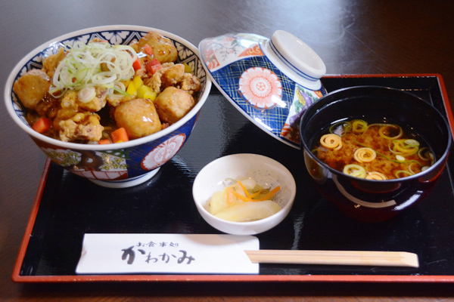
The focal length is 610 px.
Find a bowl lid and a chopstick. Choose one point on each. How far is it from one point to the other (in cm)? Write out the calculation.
Bowl lid: pixel (265, 78), depth ≈ 47.3 cm
Chopstick: pixel (335, 257), depth ≈ 40.8 cm
Gap in the image plane ≈ 13.3 cm
Depth gap = 47.3 − 40.8 = 6.5 cm
Distance = √(gap in the image plane² + depth gap²) = √(13.3² + 6.5²) = 14.8 cm
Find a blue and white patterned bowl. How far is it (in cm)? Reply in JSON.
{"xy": [125, 153], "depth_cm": 41.9}
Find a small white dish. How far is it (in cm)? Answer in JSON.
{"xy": [246, 170], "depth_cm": 47.0}
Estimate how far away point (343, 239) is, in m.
0.428
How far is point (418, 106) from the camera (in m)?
0.446
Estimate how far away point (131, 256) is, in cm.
41.4
